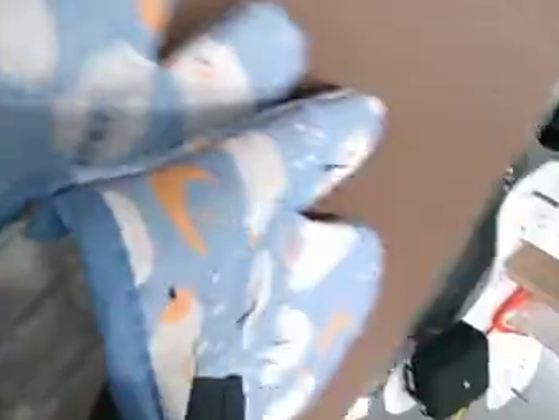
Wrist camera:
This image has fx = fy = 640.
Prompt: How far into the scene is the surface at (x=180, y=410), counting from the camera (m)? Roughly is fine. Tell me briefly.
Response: The surface at (x=180, y=410) sits 0.13 meters from the camera.

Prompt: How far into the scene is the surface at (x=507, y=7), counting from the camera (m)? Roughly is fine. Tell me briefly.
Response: The surface at (x=507, y=7) sits 0.32 meters from the camera.

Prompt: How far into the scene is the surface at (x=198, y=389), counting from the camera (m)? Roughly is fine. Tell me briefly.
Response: The surface at (x=198, y=389) sits 0.14 meters from the camera.

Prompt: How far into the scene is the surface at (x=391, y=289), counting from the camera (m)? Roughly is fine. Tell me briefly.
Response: The surface at (x=391, y=289) sits 0.39 meters from the camera.

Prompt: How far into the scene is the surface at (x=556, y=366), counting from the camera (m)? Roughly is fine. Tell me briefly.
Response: The surface at (x=556, y=366) sits 2.90 meters from the camera.

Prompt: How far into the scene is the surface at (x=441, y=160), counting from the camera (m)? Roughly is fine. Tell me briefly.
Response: The surface at (x=441, y=160) sits 0.36 meters from the camera.

